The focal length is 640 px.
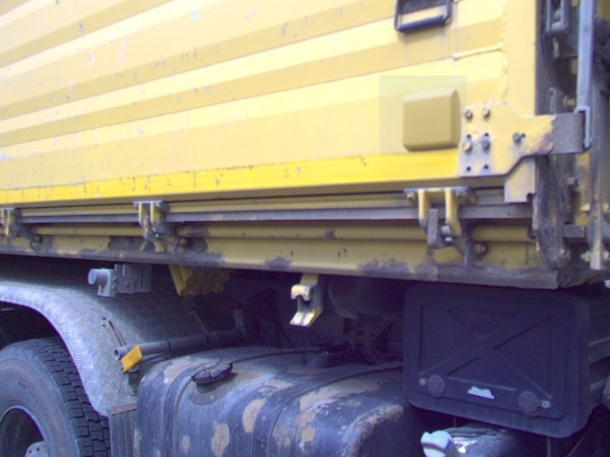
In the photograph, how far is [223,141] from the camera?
6.21ft

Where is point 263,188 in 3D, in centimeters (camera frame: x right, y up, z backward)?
(-10, 9, -151)

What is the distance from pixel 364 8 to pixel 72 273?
2059 millimetres

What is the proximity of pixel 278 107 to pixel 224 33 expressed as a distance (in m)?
0.45

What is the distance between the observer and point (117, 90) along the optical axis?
1.63m

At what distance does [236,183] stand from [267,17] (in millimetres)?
382

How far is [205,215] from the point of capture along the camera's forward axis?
159 centimetres

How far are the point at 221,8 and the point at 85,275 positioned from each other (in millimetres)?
1674

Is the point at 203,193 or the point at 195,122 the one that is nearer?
the point at 203,193

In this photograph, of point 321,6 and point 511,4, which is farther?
point 321,6

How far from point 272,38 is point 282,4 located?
0.08 m

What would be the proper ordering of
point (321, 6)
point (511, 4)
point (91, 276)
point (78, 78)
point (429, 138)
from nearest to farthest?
point (511, 4) < point (321, 6) < point (429, 138) < point (78, 78) < point (91, 276)

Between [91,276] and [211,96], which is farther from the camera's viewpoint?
[91,276]

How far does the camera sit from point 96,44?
170 centimetres

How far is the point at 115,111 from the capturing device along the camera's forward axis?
1.66 meters

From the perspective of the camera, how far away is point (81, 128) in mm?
1772

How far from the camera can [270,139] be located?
6.07ft

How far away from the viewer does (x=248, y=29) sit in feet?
5.00

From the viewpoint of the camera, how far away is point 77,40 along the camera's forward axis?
1.75 meters

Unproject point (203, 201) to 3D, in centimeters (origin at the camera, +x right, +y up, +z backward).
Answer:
(-25, 7, -160)

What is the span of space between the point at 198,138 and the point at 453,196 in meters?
0.92

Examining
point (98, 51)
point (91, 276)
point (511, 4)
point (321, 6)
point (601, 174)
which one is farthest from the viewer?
point (91, 276)

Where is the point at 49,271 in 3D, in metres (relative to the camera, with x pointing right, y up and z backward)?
(-1.20, -0.20, -3.09)
